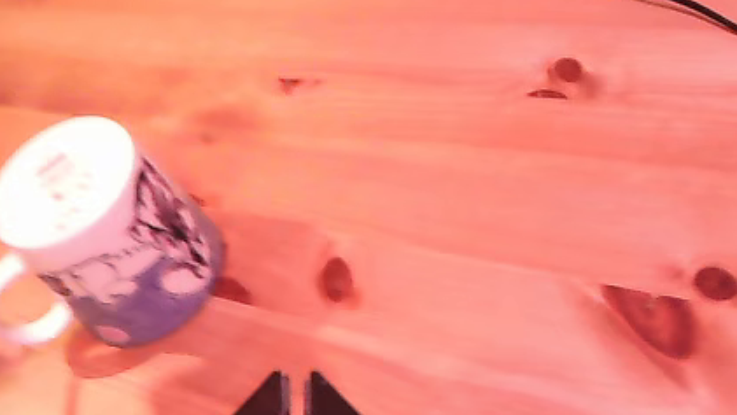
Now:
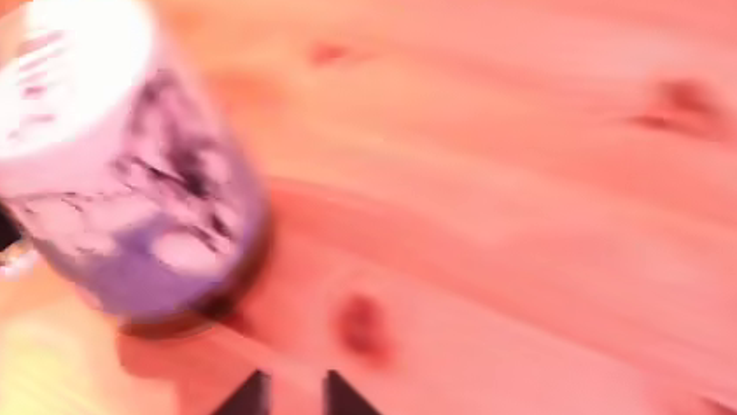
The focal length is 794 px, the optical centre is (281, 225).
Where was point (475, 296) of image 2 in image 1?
[423, 243]
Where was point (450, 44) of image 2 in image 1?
[384, 61]
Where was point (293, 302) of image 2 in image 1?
[282, 273]
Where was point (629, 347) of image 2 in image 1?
[542, 259]
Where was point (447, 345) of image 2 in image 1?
[405, 283]
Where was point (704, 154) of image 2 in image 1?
[586, 110]
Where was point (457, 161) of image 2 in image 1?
[399, 147]
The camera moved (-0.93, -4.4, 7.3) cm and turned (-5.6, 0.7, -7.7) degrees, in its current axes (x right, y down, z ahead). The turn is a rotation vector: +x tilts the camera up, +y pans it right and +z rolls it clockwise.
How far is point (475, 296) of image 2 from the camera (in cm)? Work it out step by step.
Same point in image 1: (423, 243)
Lens distortion: small
Without the rotation = (423, 243) rotated by (5.6, -0.7, 7.7) degrees = (415, 184)
Parallax in y = 184 − 296 = -112 px
Pixels from centre = 184 − 225 = -41 px
Depth = (focal length × move down − pixels from centre × move ahead) / parallax = (794 × (-4.4) − (-41) × 7.3) / (-112) = (-3493.6 − (-299.3)) / (-112) = -3194.3 / (-112) = 28.5 cm
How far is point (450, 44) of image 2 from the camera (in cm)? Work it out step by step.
Same point in image 1: (384, 61)
Lens distortion: small
Without the rotation = (384, 61) rotated by (5.6, -0.7, 7.7) degrees = (403, -6)
Parallax in y = -6 − 44 = -50 px
Pixels from centre = -6 − 225 = -231 px
Depth = (focal length × move down − pixels from centre × move ahead) / parallax = (794 × (-4.4) − (-231) × 7.3) / (-50) = (-3493.6 − (-1686.3)) / (-50) = -1807.3 / (-50) = 36.1 cm
